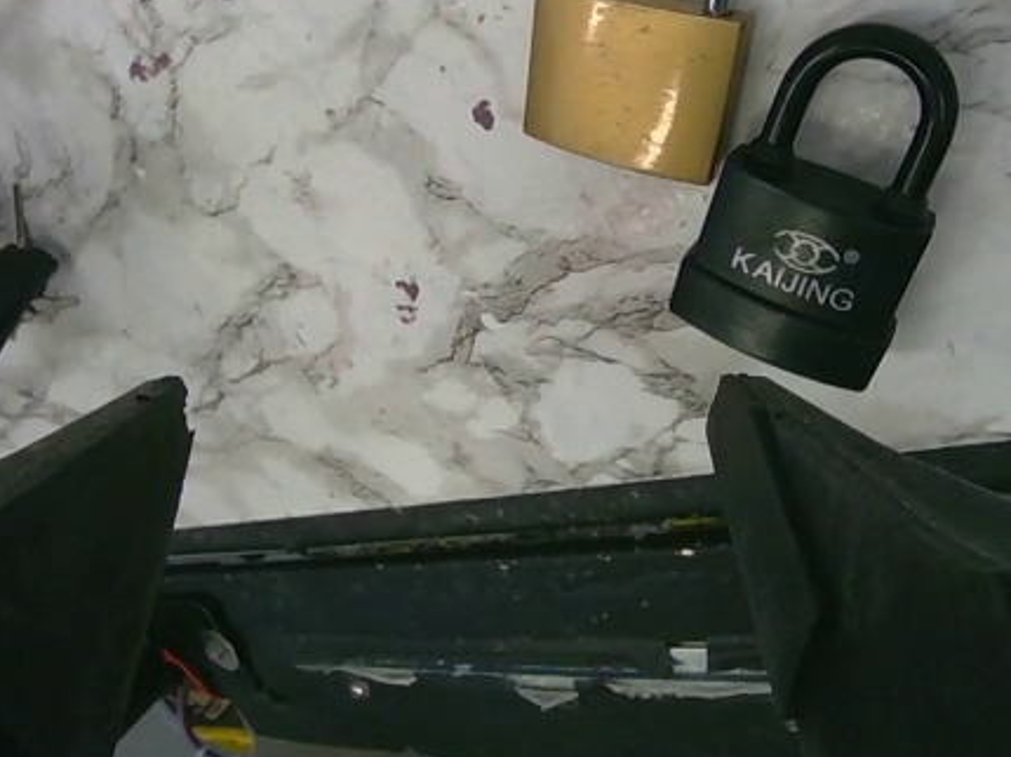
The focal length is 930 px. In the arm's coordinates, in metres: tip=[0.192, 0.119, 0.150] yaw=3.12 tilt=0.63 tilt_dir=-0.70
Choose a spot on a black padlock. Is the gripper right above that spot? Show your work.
Black padlock: at (812, 238)
Where the gripper would land: (699, 158)
Error right in the picture ≈ 0.032 m
Error up in the picture ≈ -0.012 m
Picture right, in the arm's axes = (cos(yaw), sin(yaw)) = (cos(3.12), sin(3.12)) = (-1.000, 0.022)
Picture up, in the arm's axes = (-sin(yaw), cos(yaw)) = (-0.022, -1.000)
Move = error right × picture right + error up × picture up = 0.032 × (-1.000, 0.022) + (-0.012) × (-0.022, -1.000) = (-0.032, 0.013) m
Goal = tip + move = (0.192, 0.119) + (-0.032, 0.013) = (0.160, 0.132) m
Distance to move = √((-0.032)² + 0.013²) = 0.035 m
Lined up (within 0.02 m)? 0.035 ≥ 0.02, so no
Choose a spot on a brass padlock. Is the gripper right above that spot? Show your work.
Brass padlock: at (638, 74)
Where the gripper would land: (699, 158)
Error right in the picture ≈ -0.017 m
Error up in the picture ≈ 0.021 m
Picture right, in the arm's axes = (cos(yaw), sin(yaw)) = (cos(3.12), sin(3.12)) = (-1.000, 0.022)
Picture up, in the arm's axes = (-sin(yaw), cos(yaw)) = (-0.022, -1.000)
Move = error right × picture right + error up × picture up = -0.017 × (-1.000, 0.022) + 0.021 × (-0.022, -1.000) = (0.017, -0.021) m
Goal = tip + move = (0.192, 0.119) + (0.017, -0.021) = (0.209, 0.098) m
Distance to move = √(0.017² + (-0.021)²) = 0.027 m
Lined up (within 0.02 m)? 0.027 ≥ 0.02, so no
